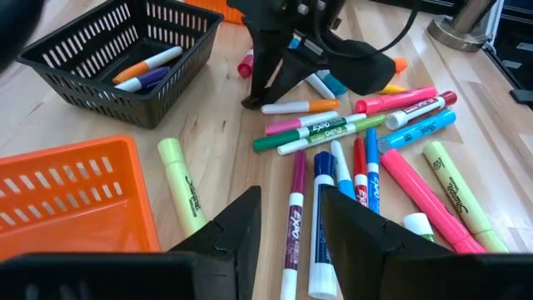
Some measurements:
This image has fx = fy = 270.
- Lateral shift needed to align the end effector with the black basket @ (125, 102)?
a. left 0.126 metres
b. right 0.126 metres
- a
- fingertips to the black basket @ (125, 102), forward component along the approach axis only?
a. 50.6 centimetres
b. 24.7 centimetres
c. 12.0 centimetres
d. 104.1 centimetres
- c
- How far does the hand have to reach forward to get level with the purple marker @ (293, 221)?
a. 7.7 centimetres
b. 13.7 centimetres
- a
